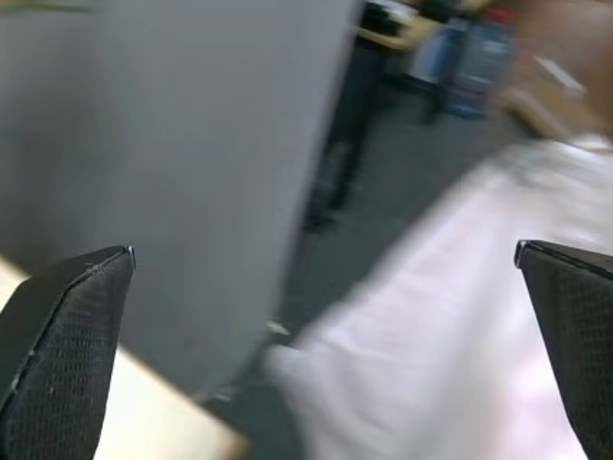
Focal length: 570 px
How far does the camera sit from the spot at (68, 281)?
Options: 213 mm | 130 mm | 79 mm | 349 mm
79 mm

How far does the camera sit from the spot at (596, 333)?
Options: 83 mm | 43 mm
83 mm

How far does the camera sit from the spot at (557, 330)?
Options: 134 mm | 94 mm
94 mm

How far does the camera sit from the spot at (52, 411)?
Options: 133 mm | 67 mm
67 mm

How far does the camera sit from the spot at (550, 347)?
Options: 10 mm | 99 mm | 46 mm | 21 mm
99 mm

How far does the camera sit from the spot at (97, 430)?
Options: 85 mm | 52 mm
85 mm

